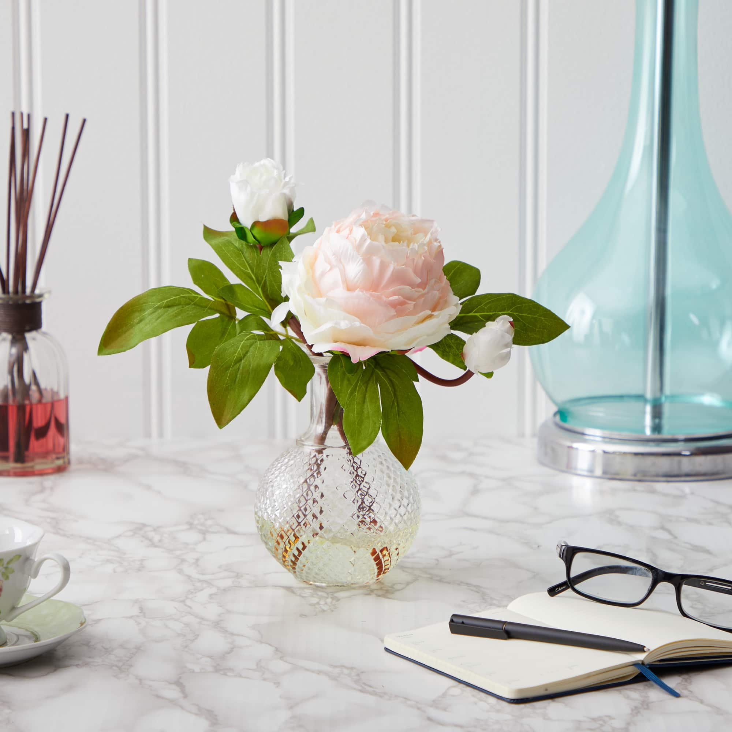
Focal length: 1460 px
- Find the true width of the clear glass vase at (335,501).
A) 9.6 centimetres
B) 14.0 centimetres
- A
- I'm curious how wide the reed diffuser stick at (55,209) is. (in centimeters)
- 0.3 centimetres.
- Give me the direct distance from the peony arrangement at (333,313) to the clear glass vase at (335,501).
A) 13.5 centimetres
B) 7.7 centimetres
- A
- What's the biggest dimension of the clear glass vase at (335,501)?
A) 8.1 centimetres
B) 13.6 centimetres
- B
